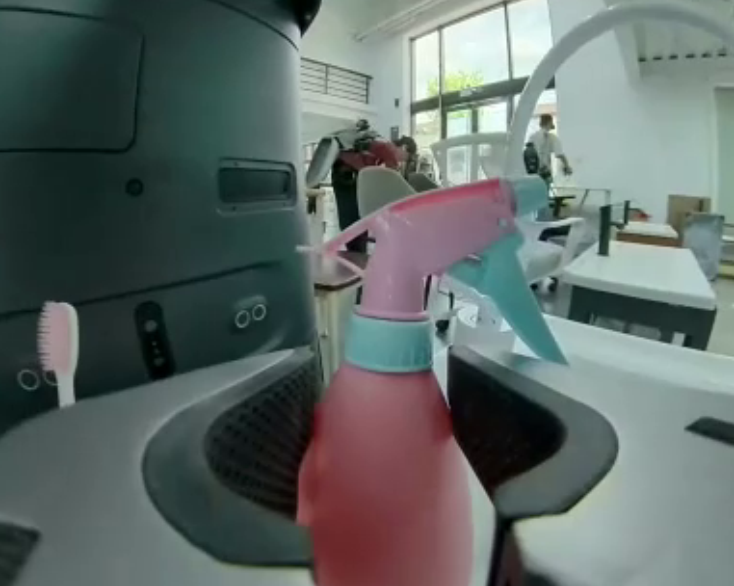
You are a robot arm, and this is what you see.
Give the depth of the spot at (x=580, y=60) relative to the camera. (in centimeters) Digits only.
276.7
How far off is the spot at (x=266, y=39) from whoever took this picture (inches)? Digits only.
10.8
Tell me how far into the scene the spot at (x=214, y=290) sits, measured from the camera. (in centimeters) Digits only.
32.5
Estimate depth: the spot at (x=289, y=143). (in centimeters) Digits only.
36.5
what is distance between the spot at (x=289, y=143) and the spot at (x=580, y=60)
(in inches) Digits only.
201.7
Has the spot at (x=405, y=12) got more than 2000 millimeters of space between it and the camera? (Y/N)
Y.
